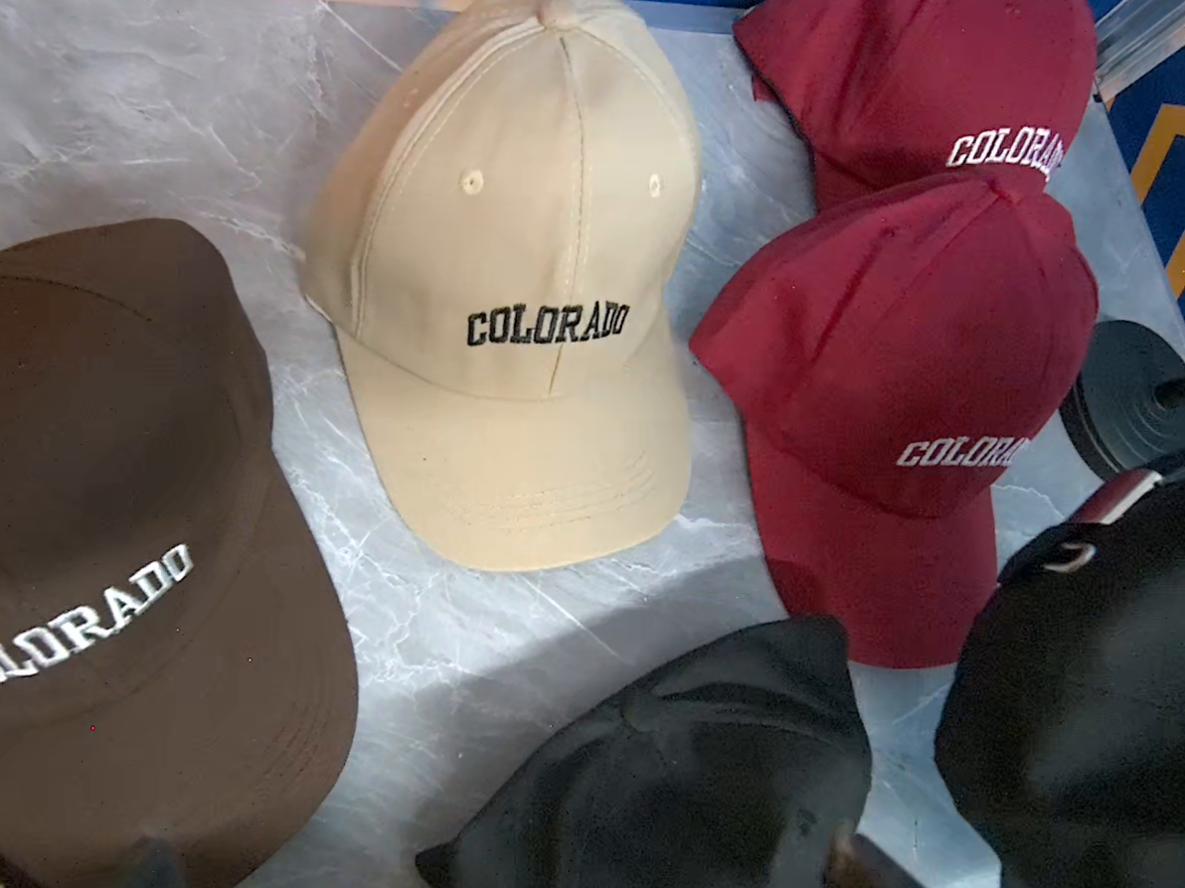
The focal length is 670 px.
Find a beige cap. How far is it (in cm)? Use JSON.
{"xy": [503, 211], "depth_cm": 26.1}
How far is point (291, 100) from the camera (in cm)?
34.8
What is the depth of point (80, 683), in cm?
22.0
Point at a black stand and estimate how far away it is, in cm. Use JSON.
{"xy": [1133, 413], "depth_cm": 43.1}
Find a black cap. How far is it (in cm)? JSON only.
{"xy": [636, 872], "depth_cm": 23.6}
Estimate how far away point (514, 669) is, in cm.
31.4
